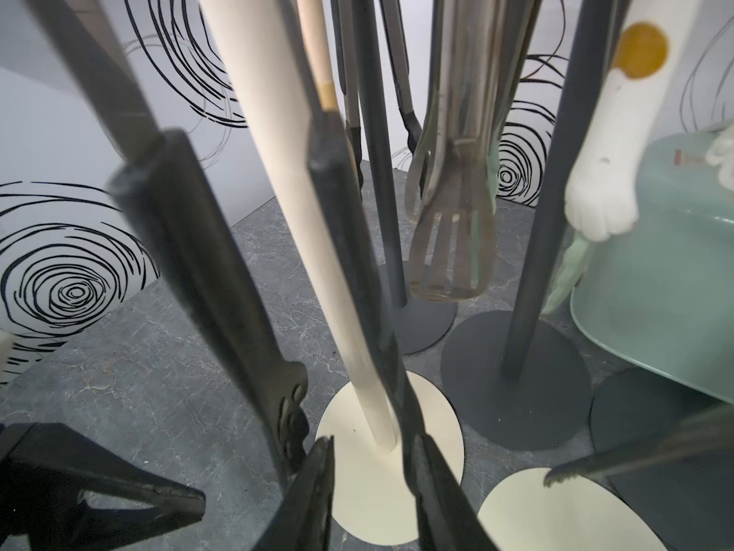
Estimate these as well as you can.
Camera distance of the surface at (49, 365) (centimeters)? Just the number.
43.8
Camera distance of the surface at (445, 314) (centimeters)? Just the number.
37.0
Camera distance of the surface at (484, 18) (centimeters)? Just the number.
9.8
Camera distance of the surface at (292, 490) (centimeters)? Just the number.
7.1
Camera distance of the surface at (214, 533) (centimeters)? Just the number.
27.1
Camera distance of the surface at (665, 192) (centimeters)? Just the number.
21.1
